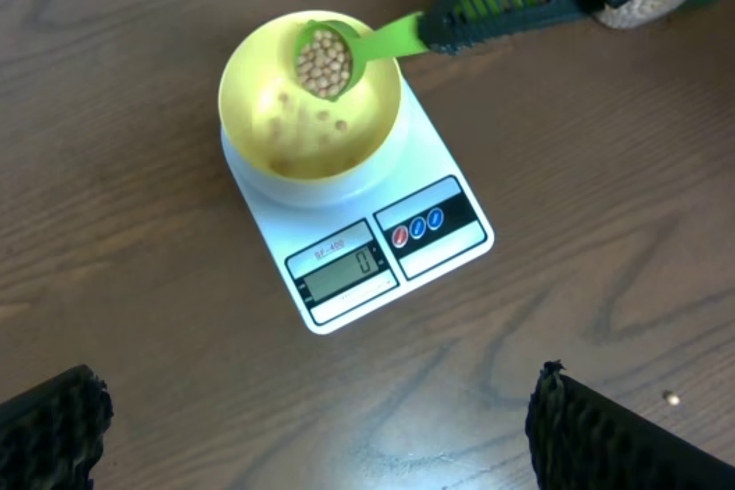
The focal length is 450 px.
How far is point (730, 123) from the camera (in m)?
0.34
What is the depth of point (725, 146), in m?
0.34
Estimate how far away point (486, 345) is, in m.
0.33
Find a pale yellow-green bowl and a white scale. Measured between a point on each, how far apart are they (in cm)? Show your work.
Pale yellow-green bowl: at (308, 137), depth: about 31.8 cm
White scale: at (364, 248), depth: about 32.9 cm
Difference across the image: about 8.8 cm
Depth difference = 32.9 - 31.8 = 1.1 cm
Straight-line distance = sqrt(difference across the image^2 + depth difference^2) = sqrt(8.8^2 + 1.1^2) = 8.9 cm
